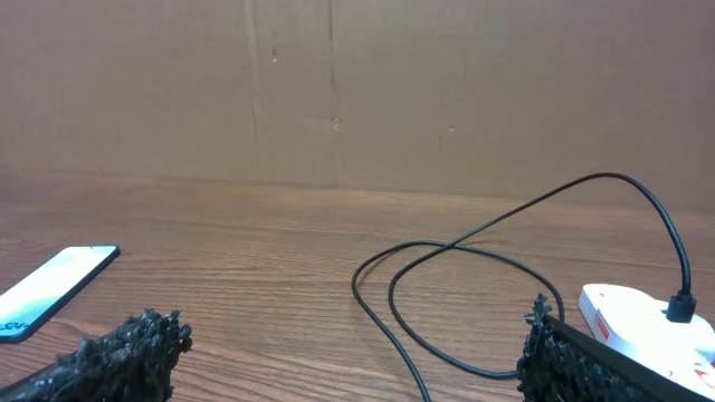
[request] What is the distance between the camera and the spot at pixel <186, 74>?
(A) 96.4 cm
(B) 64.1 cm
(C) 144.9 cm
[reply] B
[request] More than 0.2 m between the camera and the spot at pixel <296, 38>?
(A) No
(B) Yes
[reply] B
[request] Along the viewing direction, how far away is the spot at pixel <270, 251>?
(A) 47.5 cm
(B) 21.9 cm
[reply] A
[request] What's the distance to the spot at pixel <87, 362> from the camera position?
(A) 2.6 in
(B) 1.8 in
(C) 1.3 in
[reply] A
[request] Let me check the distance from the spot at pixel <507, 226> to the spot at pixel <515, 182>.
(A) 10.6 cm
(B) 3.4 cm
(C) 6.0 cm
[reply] A
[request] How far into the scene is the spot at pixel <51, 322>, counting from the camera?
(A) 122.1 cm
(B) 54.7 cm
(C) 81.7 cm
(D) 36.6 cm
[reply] D
